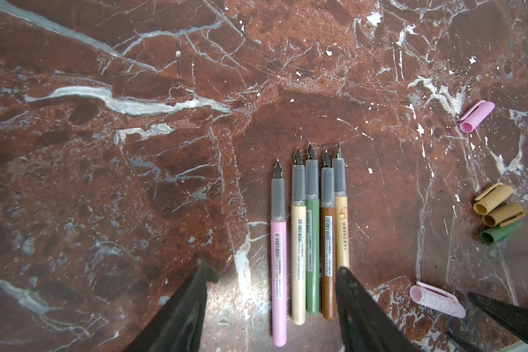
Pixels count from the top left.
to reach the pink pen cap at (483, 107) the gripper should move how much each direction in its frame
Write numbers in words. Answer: twenty-six centimetres to the right; two centimetres up; nineteen centimetres forward
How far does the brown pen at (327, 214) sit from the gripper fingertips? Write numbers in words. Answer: ten centimetres
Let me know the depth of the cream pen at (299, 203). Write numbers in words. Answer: seventeen centimetres
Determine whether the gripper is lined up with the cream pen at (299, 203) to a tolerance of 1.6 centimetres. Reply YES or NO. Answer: NO
